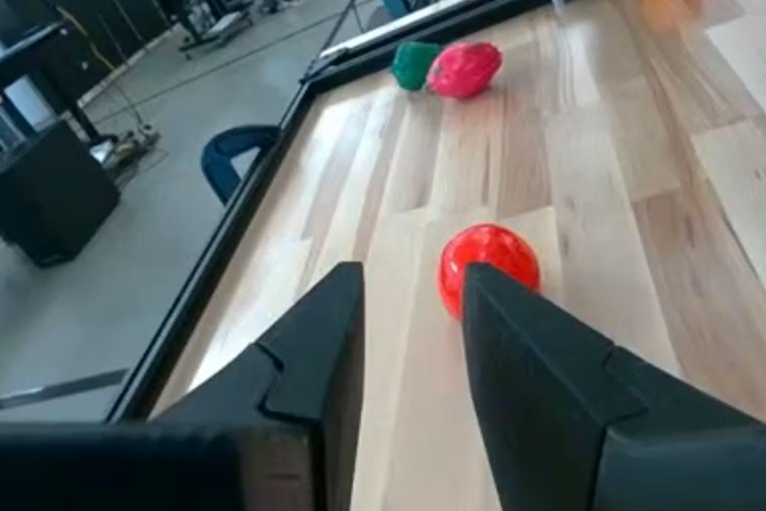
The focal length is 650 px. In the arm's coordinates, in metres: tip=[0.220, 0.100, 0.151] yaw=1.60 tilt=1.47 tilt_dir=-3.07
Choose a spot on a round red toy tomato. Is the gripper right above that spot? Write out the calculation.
Round red toy tomato: at (487, 244)
Going straight down, the gripper lands: below the image
Offset right in the image ≈ -0.002 m
Offset up in the image ≈ 0.190 m
Image right, in the arm's axes = (cos(yaw), sin(yaw)) = (cos(1.60), sin(1.60)) = (-0.029, 1.000)
Image up, in the arm's axes = (-sin(yaw), cos(yaw)) = (-1.000, -0.029)
Move = offset right * image right + offset up * image up = -0.002 * (-0.029, 1.000) + 0.190 * (-1.000, -0.029) = (-0.190, -0.008) m
Target = tip + move = (0.220, 0.100) + (-0.190, -0.008) = (0.030, 0.092) m
Length of the move = sqrt((-0.190)^2 + (-0.008)^2) = 0.190 m
Lined up (within 0.02 m)? 0.190 >= 0.02, so no
